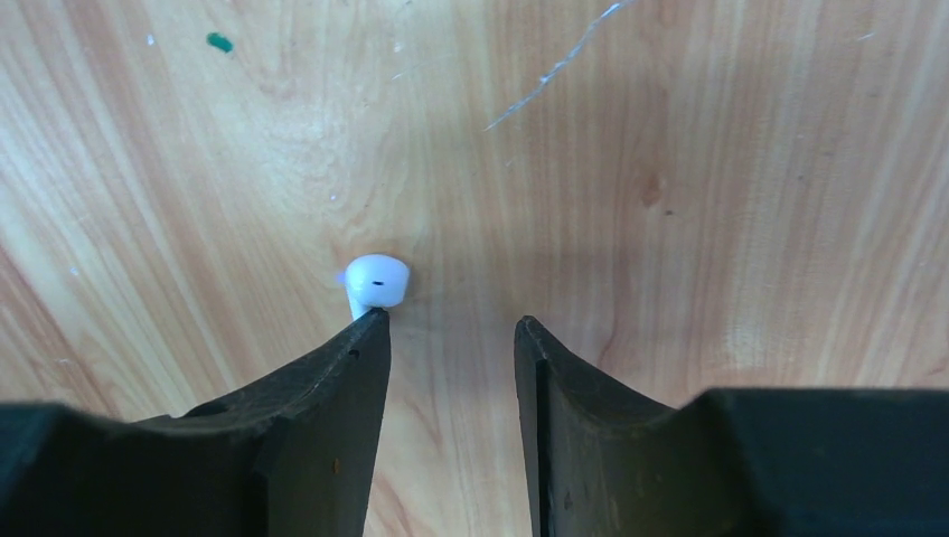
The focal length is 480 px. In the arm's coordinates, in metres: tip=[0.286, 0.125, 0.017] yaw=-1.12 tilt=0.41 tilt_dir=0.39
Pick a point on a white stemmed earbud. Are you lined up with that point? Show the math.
White stemmed earbud: pixel (377, 273)
Where the gripper would land: (450, 316)
Error right in the image ≈ -0.022 m
Error up in the image ≈ 0.017 m
Image right, in the arm's axes = (cos(yaw), sin(yaw)) = (cos(-1.12), sin(-1.12)) = (0.436, -0.900)
Image up, in the arm's axes = (-sin(yaw), cos(yaw)) = (0.900, 0.436)
Move = error right · image right + error up · image up = -0.022 · (0.436, -0.900) + 0.017 · (0.900, 0.436) = (0.006, 0.027) m
New position = tip + move = (0.286, 0.125) + (0.006, 0.027) = (0.292, 0.152) m
Length of the move = √(0.006² + 0.027²) = 0.028 m
Lined up (within 0.02 m)? 0.028 ≥ 0.02, so no
